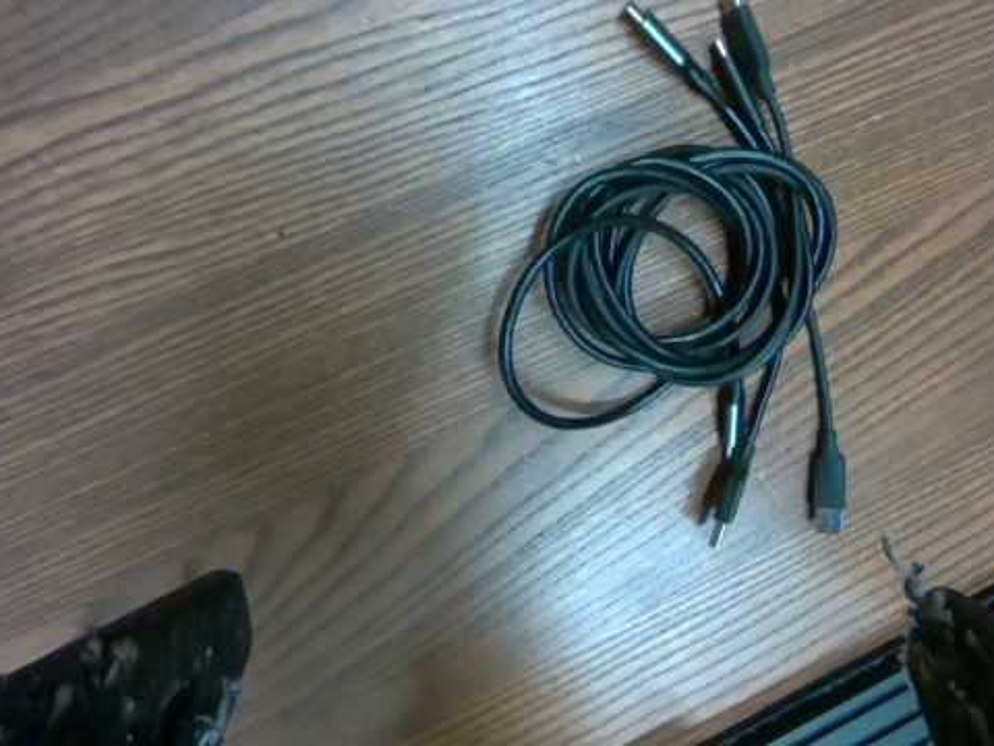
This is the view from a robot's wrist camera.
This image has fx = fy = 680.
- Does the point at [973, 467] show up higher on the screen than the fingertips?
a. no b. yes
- b
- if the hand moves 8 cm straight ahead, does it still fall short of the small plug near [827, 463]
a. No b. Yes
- b
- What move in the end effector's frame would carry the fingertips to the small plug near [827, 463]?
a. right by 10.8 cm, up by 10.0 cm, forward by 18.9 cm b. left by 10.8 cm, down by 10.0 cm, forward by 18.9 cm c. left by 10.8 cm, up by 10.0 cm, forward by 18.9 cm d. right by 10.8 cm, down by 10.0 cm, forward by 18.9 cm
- d
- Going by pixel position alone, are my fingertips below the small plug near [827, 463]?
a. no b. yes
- b
